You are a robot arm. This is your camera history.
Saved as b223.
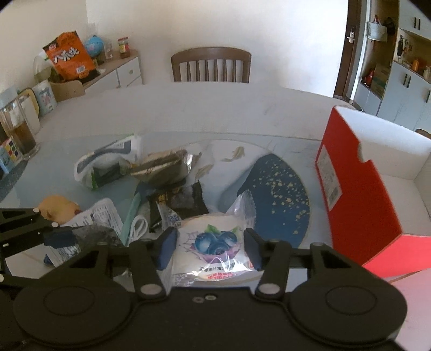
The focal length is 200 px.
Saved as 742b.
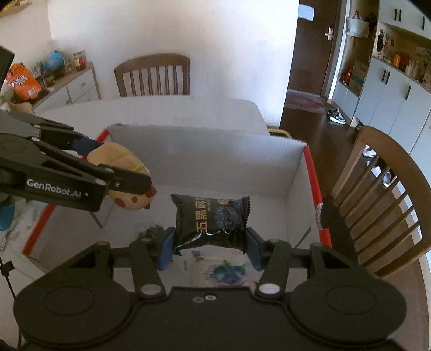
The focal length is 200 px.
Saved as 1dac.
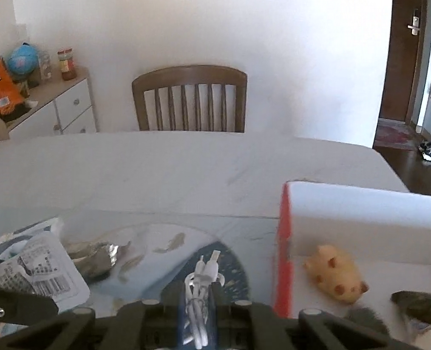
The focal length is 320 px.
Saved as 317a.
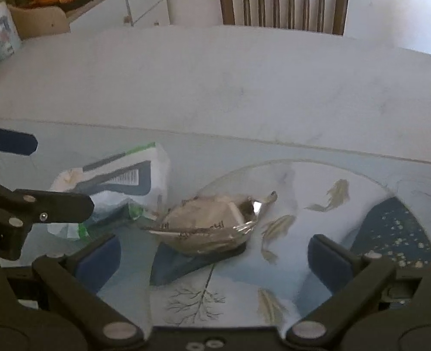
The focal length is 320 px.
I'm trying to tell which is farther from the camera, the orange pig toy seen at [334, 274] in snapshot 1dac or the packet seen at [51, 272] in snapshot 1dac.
The orange pig toy lies farther out.
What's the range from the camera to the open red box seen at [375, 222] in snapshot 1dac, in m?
Looks like 0.347 m.
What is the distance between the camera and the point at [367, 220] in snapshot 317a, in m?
Somewhere near 0.263 m.
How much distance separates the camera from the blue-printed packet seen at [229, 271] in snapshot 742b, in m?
Its depth is about 0.182 m.
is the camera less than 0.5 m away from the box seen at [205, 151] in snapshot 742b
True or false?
True
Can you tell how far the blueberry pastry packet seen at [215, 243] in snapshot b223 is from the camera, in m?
The depth is 0.130 m.
